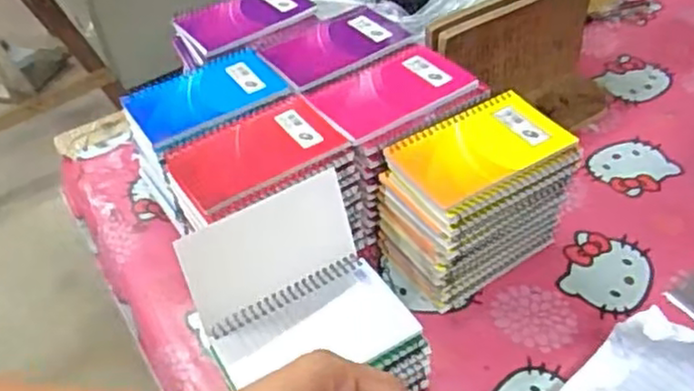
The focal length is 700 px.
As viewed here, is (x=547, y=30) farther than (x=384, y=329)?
Yes

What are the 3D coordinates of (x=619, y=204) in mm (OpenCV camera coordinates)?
(252, 8, 643)

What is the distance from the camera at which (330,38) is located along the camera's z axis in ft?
2.272

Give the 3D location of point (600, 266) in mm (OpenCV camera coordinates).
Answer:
(218, 61, 597)

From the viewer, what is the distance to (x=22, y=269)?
1715 mm

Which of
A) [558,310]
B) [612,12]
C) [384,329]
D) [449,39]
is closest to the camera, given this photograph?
[384,329]

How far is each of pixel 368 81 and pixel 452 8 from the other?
0.135 metres

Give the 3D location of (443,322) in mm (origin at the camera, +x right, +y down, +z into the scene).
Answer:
(79, 104, 570)

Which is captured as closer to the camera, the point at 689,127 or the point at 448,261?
the point at 448,261

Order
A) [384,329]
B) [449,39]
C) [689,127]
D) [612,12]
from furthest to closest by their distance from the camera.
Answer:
[612,12] → [689,127] → [449,39] → [384,329]

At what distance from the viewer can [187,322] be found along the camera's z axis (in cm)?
59.3

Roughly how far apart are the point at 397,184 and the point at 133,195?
0.968ft

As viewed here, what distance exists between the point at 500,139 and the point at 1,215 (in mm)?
1573

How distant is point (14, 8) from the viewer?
2.313 meters

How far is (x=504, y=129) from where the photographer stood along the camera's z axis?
0.557 metres

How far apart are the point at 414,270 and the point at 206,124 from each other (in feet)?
0.704

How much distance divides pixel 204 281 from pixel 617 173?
0.416 meters

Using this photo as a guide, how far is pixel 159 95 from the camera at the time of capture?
0.630 m

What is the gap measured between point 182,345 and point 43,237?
1294mm

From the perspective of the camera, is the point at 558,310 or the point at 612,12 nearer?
the point at 558,310

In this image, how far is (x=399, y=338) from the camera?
1.598 ft

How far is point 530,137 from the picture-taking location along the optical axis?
1.807 feet

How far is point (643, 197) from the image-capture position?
0.649 m
